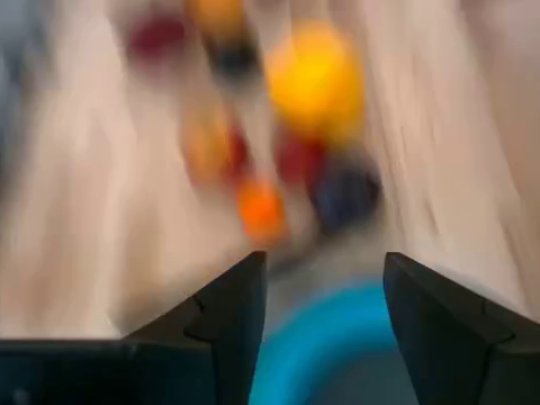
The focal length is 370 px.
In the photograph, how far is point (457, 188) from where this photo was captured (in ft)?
0.972

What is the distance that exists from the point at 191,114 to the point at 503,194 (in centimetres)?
29.3

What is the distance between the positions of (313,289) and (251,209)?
0.281ft

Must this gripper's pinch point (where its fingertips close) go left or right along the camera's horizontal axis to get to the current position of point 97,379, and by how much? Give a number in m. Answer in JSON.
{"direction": "left", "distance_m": 0.034}

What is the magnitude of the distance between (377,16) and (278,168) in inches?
7.79

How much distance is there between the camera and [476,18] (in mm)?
352

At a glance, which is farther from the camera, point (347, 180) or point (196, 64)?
point (196, 64)

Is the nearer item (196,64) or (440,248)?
(440,248)

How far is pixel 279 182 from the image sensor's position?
32.6 cm

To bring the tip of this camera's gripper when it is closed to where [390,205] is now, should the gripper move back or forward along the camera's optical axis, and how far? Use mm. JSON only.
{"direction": "forward", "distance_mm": 193}

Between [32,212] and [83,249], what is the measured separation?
2.87 inches

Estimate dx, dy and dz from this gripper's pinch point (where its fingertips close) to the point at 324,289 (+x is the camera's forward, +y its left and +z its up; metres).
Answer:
(0.179, -0.027, -0.050)

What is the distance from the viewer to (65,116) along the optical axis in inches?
15.63

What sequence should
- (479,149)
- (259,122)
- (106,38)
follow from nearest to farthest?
(479,149) < (259,122) < (106,38)

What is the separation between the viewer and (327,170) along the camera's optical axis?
31.8cm

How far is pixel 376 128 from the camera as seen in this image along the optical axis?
0.329 m

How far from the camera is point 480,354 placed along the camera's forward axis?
2.29 inches

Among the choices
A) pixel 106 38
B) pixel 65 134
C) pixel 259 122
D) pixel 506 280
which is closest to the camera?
pixel 506 280

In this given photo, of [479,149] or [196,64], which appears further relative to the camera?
[196,64]

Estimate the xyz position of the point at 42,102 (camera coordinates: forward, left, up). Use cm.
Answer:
(40.9, 24.6, 10.8)

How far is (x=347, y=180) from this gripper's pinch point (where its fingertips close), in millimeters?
212

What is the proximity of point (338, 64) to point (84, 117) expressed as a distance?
268mm

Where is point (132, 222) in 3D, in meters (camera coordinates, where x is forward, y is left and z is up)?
(0.339, 0.124, -0.018)

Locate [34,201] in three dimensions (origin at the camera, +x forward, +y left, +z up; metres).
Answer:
(0.366, 0.228, 0.000)

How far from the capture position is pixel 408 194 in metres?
0.302

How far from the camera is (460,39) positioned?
346 millimetres

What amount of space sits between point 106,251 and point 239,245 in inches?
4.77
